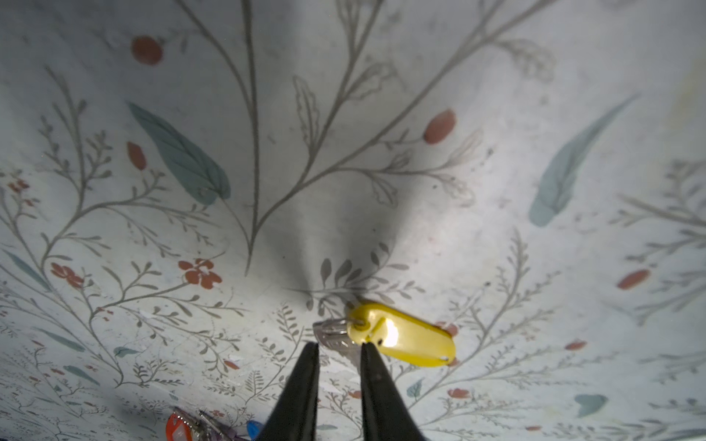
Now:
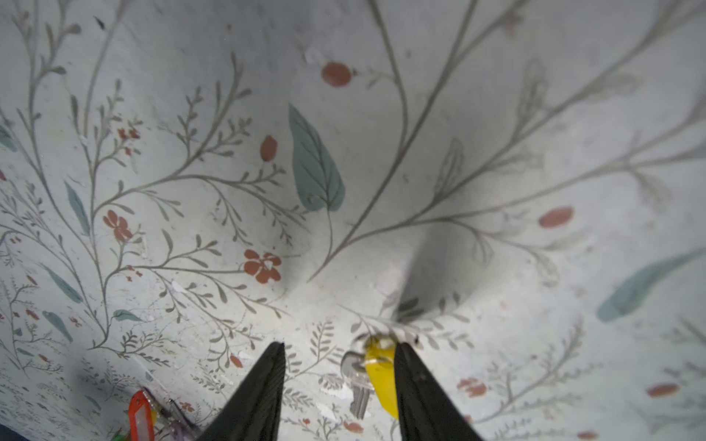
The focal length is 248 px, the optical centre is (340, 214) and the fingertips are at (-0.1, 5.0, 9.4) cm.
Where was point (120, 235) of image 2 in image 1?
[74, 282]
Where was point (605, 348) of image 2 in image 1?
[555, 254]
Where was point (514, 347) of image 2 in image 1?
[463, 279]
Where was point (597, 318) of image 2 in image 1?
[532, 224]
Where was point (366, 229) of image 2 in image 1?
[266, 206]
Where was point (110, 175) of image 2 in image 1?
[30, 231]
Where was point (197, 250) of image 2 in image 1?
[140, 276]
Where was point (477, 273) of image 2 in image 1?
[390, 216]
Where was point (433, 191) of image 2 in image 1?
[305, 143]
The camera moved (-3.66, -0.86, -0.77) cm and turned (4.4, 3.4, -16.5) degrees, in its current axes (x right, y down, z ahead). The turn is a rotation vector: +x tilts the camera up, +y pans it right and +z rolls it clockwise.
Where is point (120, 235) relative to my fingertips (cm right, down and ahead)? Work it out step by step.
Same point in image 1: (74, 282)
Lens distortion: small
Without the rotation = (74, 282) rotated by (-4.4, -3.4, 16.5) degrees = (24, 220)
Parallax in x = 24 - 120 = -96 px
Pixels from centre = 24 - 340 = -316 px
Depth = (focal length * move right - pixels from centre * move ahead) / parallax = (248 * (-3.66) - (-316) * (-0.77)) / (-96) = (-907.68 - 243.32) / (-96) = -1151 / (-96) = 12.0 cm
Right of the camera = (x - centre x) * depth / focal length = (120 - 340) * 12.0 / 248 = -10.6 cm
Down from the camera = (y - centre y) * depth / focal length = (235 - 214) * 12.0 / 248 = 1.0 cm
From the fingertips = (right, down, depth) - fingertips = (-10.6, 1.0, 12.0) - (-0.1, 5.0, 9.4) = (-10.5, -4.0, 2.6) cm
Would the fingertips close on that exact spot? no
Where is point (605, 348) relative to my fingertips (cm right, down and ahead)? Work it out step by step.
Same point in image 1: (555, 254)
Lens distortion: small
Without the rotation = (555, 254) rotated by (-4.4, -3.4, 16.5) degrees = (513, 328)
Parallax in x = 513 - 605 = -92 px
Pixels from centre = 513 - 340 = 173 px
Depth = (focal length * move right - pixels from centre * move ahead) / parallax = (248 * (-3.66) - 173 * (-0.77)) / (-92) = (-907.68 - (-133.21)) / (-92) = -774.47 / (-92) = 8.4 cm
Right of the camera: about 9.1 cm
Down from the camera: about 4.3 cm
From the fingertips = (right, down, depth) - fingertips = (9.1, 4.3, 8.4) - (-0.1, 5.0, 9.4) = (9.2, -0.7, -1.0) cm
Would the fingertips close on that exact spot? no
